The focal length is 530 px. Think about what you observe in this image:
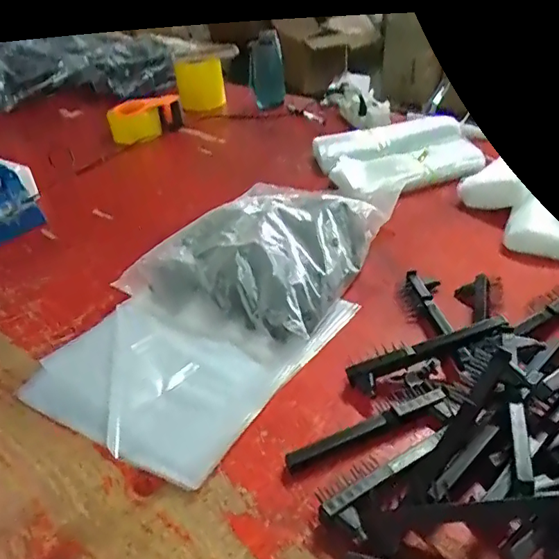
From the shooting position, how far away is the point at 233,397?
1.919 feet

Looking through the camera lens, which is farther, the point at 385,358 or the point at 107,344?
the point at 107,344

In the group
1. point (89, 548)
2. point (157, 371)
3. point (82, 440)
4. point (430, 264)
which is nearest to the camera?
point (89, 548)

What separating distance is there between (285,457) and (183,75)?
1.159 metres

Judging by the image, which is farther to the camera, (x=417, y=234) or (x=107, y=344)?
(x=417, y=234)

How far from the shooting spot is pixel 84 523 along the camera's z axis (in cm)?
47.4

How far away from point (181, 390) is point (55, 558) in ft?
0.656

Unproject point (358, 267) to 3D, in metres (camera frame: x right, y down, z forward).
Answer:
(0.117, -0.018, 0.773)

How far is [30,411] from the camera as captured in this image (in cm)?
59.1

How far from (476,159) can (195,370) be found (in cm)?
67.4

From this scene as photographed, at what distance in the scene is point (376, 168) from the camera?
38.92 inches

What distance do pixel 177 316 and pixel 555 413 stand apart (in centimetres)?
44.2

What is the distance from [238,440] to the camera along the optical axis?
53.1cm

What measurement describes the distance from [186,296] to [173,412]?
0.583 feet

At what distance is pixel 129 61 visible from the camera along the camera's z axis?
5.445 ft

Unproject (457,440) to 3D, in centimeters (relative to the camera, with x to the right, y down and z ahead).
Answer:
(16.3, 14.7, 48.2)

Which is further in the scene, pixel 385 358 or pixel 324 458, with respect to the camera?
pixel 385 358

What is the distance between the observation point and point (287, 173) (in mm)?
1317

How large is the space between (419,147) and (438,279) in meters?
0.377

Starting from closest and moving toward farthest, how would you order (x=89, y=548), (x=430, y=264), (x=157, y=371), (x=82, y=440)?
(x=89, y=548) → (x=82, y=440) → (x=157, y=371) → (x=430, y=264)

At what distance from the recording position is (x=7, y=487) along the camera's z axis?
51.5 cm

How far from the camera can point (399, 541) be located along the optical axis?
0.427m

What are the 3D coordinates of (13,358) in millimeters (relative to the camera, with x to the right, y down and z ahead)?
(-334, 100, 662)
